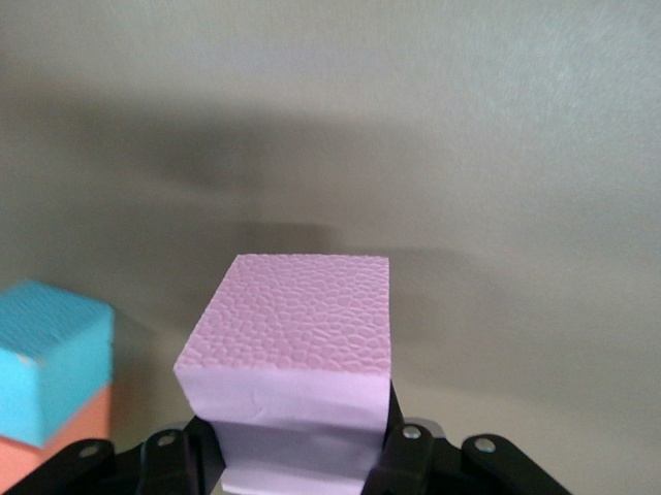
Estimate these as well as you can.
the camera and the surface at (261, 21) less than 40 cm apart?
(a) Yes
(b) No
(a)

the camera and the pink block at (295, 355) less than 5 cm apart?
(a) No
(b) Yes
(a)

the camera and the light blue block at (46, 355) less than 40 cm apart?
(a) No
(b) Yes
(b)

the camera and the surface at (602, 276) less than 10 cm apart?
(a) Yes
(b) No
(b)

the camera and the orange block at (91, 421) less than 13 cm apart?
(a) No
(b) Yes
(a)

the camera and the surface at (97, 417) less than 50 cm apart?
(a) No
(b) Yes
(b)

